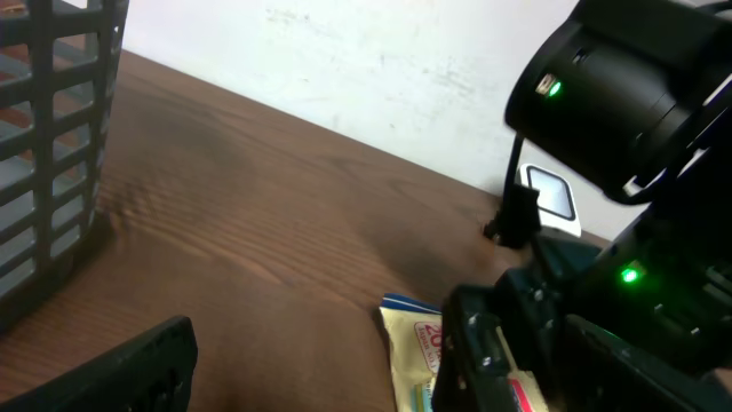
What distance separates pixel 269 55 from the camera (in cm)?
55.6

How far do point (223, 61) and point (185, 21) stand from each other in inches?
2.85

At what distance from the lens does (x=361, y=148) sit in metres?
0.594

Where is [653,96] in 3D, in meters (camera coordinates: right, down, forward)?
(0.098, -0.038, 0.126)

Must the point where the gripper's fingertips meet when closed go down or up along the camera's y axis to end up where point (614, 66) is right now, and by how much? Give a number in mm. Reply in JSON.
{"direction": "up", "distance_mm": 84}

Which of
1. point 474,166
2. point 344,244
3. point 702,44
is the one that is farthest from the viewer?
point 474,166

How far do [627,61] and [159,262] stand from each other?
312 millimetres

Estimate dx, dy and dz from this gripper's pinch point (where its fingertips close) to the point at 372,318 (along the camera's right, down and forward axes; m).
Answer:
(0.004, 0.063, 0.225)

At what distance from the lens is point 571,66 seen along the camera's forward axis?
13.9 centimetres

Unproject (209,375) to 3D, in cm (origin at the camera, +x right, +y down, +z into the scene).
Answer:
(-10.0, 10.7, 23.3)

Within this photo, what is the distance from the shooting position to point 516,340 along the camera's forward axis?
6.49 inches

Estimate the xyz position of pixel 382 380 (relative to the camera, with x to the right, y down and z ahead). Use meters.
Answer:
(0.011, 0.129, 0.276)

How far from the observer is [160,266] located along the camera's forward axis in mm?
284

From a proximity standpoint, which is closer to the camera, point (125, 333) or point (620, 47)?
point (620, 47)

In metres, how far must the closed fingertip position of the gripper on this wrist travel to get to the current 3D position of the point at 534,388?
0.098

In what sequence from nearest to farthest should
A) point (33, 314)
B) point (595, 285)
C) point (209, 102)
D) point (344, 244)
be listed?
point (595, 285), point (33, 314), point (344, 244), point (209, 102)

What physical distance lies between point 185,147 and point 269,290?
0.714ft

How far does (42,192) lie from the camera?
0.176m

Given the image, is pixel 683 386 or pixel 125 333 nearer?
pixel 683 386

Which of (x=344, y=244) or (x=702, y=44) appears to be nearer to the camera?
(x=702, y=44)

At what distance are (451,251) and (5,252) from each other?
1.278 feet

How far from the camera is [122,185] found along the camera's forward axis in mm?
335

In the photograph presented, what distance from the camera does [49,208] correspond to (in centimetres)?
18.6

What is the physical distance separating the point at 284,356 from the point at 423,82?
0.439 m

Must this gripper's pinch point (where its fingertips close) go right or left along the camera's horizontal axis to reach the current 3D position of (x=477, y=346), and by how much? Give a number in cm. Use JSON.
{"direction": "right", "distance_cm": 4.8}

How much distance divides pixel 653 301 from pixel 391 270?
10.24 inches

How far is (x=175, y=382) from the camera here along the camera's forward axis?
0.290 feet
